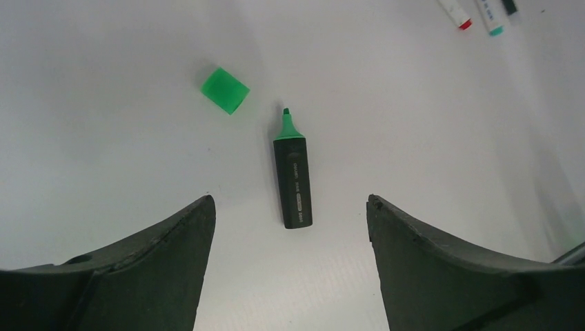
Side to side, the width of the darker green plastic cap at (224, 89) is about 0.03 m.
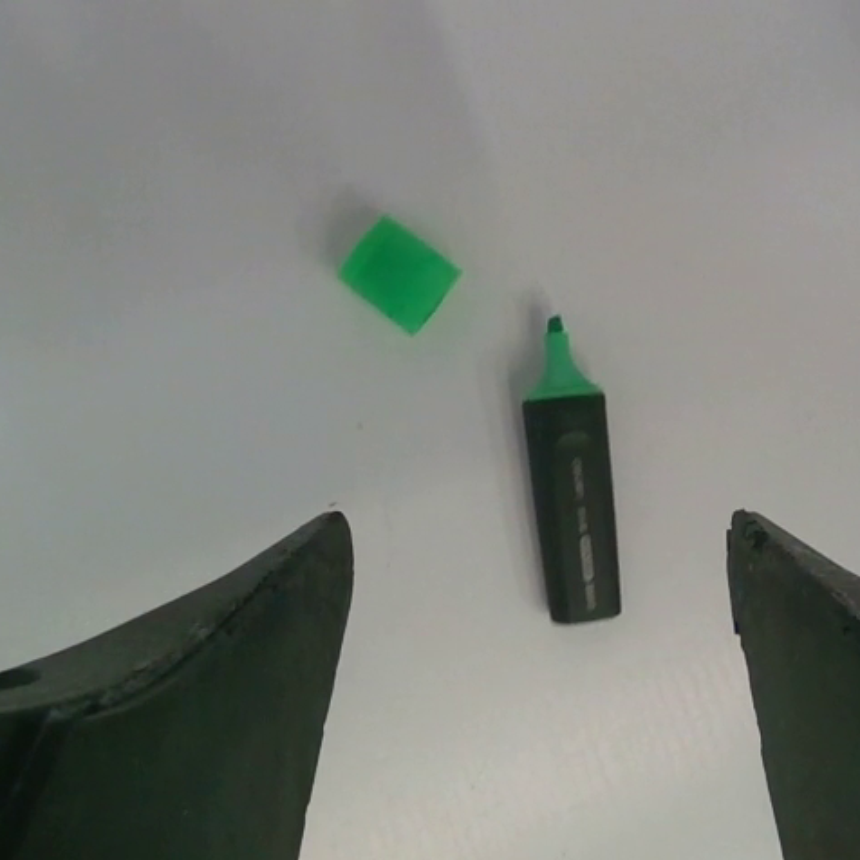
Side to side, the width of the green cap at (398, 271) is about 0.03 m.
